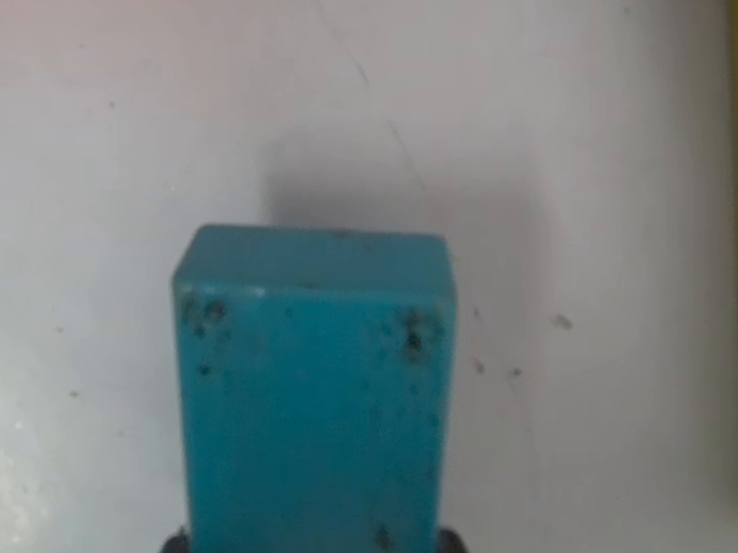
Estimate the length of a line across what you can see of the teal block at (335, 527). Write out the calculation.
Physical size ≈ 2.7 cm
Opposite edges: (190, 527), (436, 527)
Size in pixels = 436 − 190 = 246 px
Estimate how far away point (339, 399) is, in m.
0.07
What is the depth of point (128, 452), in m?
0.10
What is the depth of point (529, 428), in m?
0.11
